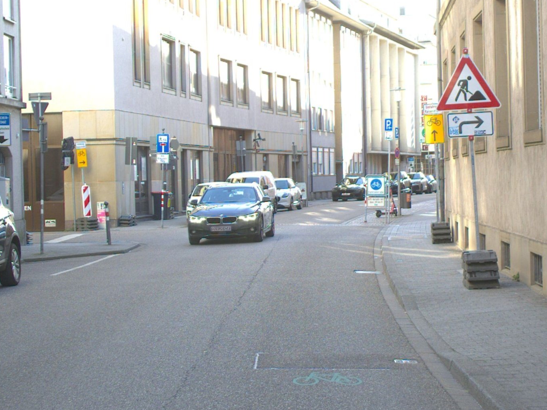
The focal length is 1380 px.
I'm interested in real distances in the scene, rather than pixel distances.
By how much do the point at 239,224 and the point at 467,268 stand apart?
39.0 ft

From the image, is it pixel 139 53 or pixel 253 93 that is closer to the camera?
pixel 139 53

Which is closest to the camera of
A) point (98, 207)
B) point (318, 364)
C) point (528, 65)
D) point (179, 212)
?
point (318, 364)

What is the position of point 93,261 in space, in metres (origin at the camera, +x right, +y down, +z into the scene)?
(-3.58, 1.12, 27.32)

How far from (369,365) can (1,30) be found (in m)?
22.6

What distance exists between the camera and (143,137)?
47383 mm

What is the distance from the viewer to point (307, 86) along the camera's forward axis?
79113 millimetres

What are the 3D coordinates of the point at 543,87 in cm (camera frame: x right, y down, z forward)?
(339, -147, 1726)

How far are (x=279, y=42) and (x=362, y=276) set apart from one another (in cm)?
5183

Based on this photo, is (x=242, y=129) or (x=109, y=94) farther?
(x=242, y=129)

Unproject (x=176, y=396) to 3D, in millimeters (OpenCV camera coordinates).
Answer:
(-689, 1361, 9803)

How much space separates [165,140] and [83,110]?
10.5ft

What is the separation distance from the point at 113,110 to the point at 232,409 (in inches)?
1516

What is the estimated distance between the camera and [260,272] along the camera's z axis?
22.4 meters

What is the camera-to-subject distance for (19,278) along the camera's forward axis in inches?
841

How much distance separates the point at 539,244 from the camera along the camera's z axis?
17322mm

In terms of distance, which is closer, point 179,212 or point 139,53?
point 139,53

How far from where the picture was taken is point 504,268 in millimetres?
20763

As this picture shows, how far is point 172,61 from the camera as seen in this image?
2100 inches

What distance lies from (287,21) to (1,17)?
4376 centimetres

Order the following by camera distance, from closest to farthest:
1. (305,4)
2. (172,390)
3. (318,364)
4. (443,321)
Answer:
(172,390) < (318,364) < (443,321) < (305,4)

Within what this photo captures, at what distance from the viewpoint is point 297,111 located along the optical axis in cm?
7610

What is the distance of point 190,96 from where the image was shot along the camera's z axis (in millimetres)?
56173
